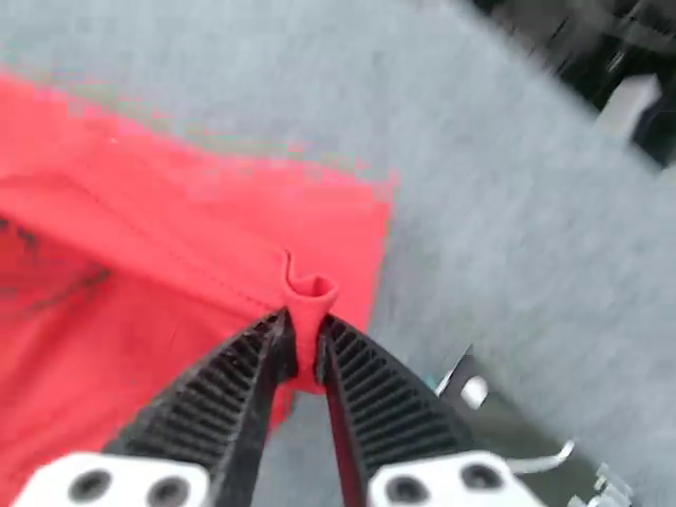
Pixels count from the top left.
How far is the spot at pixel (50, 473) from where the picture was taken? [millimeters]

72 millimeters

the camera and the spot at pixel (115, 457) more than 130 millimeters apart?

Nope

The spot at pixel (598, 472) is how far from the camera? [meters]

0.22 meters

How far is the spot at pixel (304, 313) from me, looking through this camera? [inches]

5 inches

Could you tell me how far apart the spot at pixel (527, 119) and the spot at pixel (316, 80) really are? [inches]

5 inches

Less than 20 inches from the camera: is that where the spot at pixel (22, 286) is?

Yep

